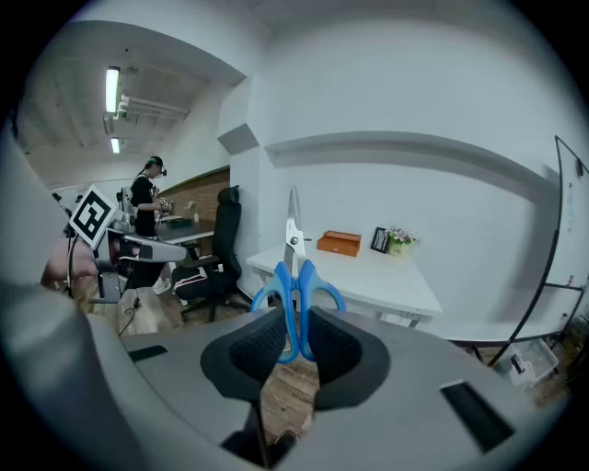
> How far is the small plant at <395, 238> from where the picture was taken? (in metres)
0.729
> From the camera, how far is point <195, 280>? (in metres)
0.979
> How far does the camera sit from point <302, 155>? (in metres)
1.071
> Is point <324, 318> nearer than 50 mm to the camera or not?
No
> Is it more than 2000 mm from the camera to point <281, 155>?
No
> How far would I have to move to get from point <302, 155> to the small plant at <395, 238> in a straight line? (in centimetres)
93.9
